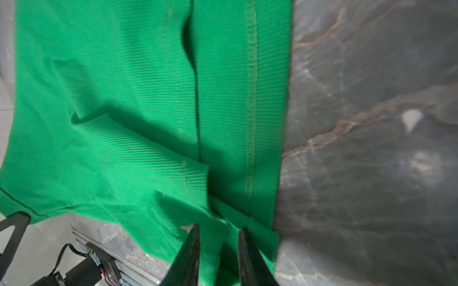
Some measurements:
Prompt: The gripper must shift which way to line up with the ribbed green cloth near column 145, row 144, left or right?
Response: Left.

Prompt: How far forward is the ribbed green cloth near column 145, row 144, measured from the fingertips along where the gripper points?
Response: 0.039 meters.

